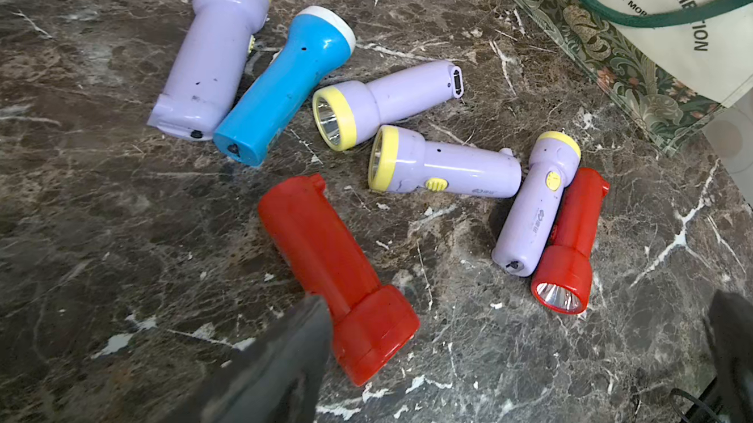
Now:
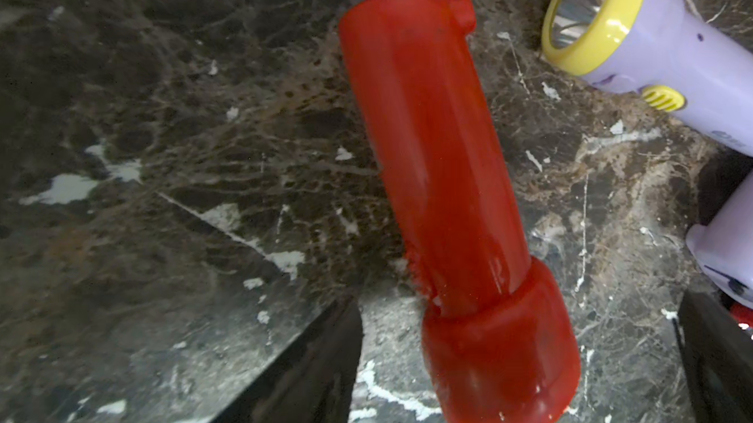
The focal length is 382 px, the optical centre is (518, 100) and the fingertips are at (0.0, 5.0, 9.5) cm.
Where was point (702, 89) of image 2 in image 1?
[450, 174]
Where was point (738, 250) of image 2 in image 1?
[506, 244]
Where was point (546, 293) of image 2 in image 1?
[388, 291]
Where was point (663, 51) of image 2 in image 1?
[419, 164]
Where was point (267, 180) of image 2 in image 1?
[227, 304]
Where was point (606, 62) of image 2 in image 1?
[393, 178]
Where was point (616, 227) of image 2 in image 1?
[444, 265]
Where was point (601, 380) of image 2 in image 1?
[462, 360]
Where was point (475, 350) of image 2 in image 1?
[354, 324]
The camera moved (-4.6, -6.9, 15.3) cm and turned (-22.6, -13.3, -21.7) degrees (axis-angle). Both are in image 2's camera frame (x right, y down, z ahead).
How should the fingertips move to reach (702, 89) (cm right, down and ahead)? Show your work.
Same point in image 1: (450, 174)
Lens distortion: small
Corrected for the turn = (450, 174) rotated by (22.6, 13.3, 21.7) degrees = (545, 11)
Shift in x = 545 - 702 = -157 px
Pixels from centre = 545 - 518 = 27 px
Depth = (focal length * move right - pixels from centre * move ahead) / shift = (382 * (-4.6) - 27 * 15.3) / (-157) = (-1757.2 - 413.1) / (-157) = -2170.3 / (-157) = 13.8 cm
Right of the camera = (x - centre x) * depth / focal length = (702 - 518) * 13.8 / 382 = 6.6 cm
Down from the camera = (y - centre y) * depth / focal length = (89 - 100) * 13.8 / 382 = -0.4 cm
From the fingertips = (right, down, depth) - fingertips = (6.6, -0.4, 13.8) - (0.0, 5.0, 9.5) = (6.6, -5.4, 4.3) cm
Between the fingers? no
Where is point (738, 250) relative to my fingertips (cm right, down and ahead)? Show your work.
Same point in image 1: (506, 244)
Lens distortion: small
Corrected for the turn = (506, 244) rotated by (22.6, 13.3, 21.7) degrees = (570, 93)
Shift in x = 570 - 738 = -168 px
Pixels from centre = 570 - 518 = 52 px
Depth = (focal length * move right - pixels from centre * move ahead) / shift = (382 * (-4.6) - 52 * 15.3) / (-168) = (-1757.2 - 795.6) / (-168) = -2552.8 / (-168) = 15.2 cm
Right of the camera: about 8.8 cm
Down from the camera: about 5.6 cm
From the fingertips = (right, down, depth) - fingertips = (8.8, 5.6, 15.2) - (0.0, 5.0, 9.5) = (8.8, 0.6, 5.7) cm
Between the fingers? no
